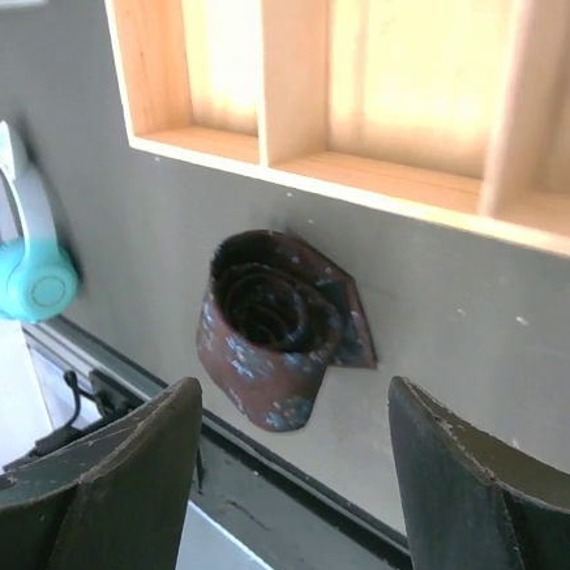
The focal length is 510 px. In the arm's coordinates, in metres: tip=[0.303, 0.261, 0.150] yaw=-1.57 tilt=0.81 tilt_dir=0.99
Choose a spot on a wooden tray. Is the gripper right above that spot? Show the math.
Wooden tray: at (545, 124)
Spot straight below the gripper: (484, 264)
Error right in the picture ≈ 0.019 m
Error up in the picture ≈ 0.065 m
Picture right, in the arm's axes = (cos(yaw), sin(yaw)) = (cos(-1.57), sin(-1.57)) = (0.001, -1.000)
Picture up, in the arm's axes = (-sin(yaw), cos(yaw)) = (1.000, 0.001)
Move = error right × picture right + error up × picture up = 0.019 × (0.001, -1.000) + 0.065 × (1.000, 0.001) = (0.065, -0.019) m
New position = tip + move = (0.303, 0.261) + (0.065, -0.019) = (0.368, 0.242) m
Length of the move = √(0.065² + (-0.019)²) = 0.068 m
Lined up (within 0.02 m)? 0.068 ≥ 0.02, so no
